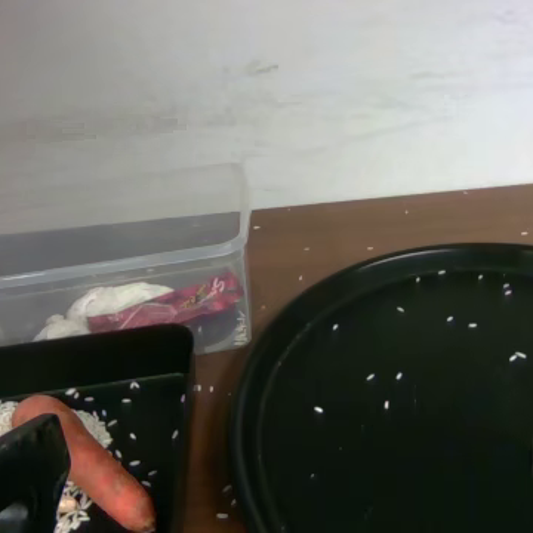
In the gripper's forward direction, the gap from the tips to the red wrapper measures twenty-three centimetres.
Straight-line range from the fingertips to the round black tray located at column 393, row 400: twenty-four centimetres.
